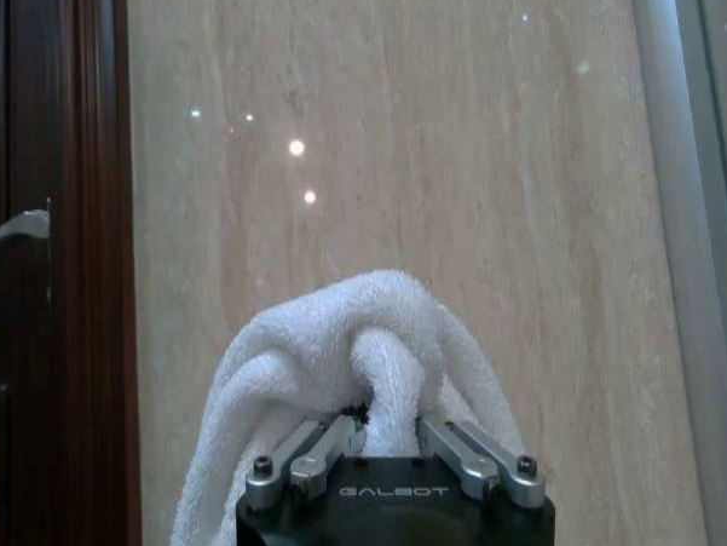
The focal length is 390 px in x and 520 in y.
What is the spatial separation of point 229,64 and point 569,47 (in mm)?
313

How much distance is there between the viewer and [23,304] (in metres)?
0.419

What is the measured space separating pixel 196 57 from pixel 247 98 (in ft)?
0.182

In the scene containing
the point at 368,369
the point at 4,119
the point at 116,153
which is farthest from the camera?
the point at 4,119

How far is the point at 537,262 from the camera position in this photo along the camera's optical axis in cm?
34.5

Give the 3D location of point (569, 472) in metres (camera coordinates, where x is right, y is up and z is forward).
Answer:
(0.175, -0.128, 0.329)

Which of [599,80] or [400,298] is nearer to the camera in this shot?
[400,298]

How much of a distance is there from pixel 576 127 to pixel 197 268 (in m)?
0.351

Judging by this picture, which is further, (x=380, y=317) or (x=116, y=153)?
(x=116, y=153)

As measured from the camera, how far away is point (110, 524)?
29.7 centimetres

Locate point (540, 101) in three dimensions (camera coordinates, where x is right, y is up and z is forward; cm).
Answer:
(16.1, 11.7, 36.0)

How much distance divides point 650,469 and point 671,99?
0.251 meters

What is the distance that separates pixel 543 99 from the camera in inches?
14.17

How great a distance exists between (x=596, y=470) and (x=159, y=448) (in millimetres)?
370

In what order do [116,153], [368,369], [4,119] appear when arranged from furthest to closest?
[4,119] → [116,153] → [368,369]

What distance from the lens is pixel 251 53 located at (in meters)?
0.356

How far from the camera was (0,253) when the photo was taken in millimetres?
419

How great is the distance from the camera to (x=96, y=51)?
1.118 ft

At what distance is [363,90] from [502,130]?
0.128m

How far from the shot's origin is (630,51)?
367 mm

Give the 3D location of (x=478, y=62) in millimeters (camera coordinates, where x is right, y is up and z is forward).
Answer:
(105, 144, 361)

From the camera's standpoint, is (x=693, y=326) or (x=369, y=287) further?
(x=693, y=326)

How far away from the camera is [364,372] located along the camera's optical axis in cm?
18.3
